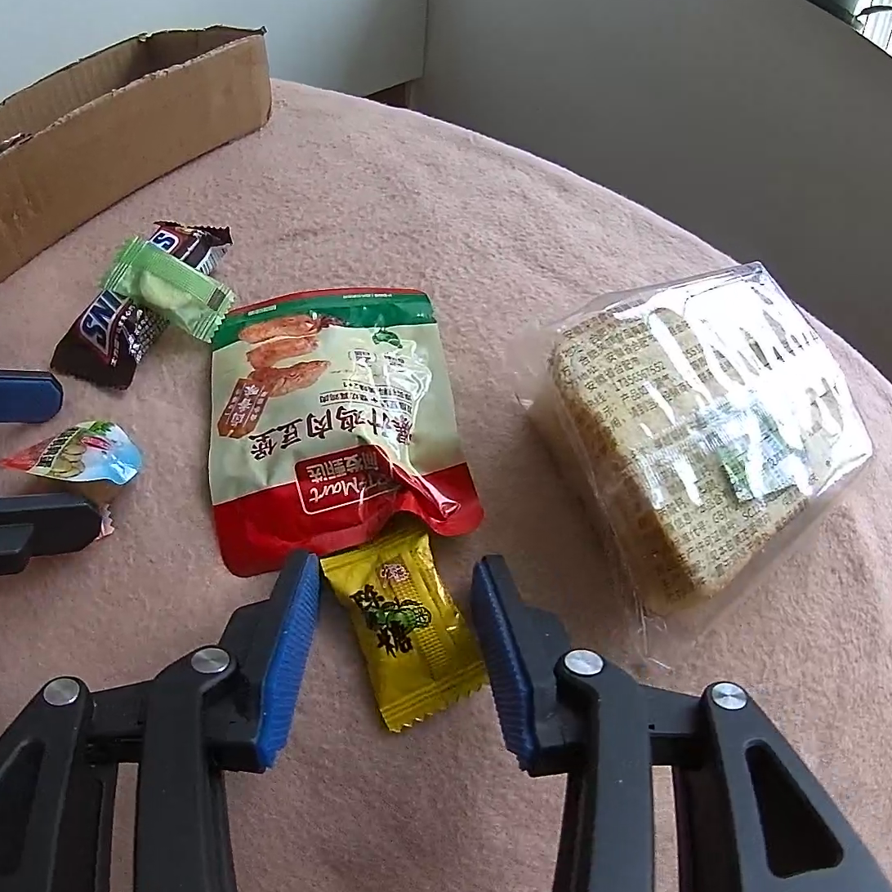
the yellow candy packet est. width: 2.4 centimeters
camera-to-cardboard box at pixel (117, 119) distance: 18.0 centimeters
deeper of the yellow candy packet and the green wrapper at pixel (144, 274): The green wrapper
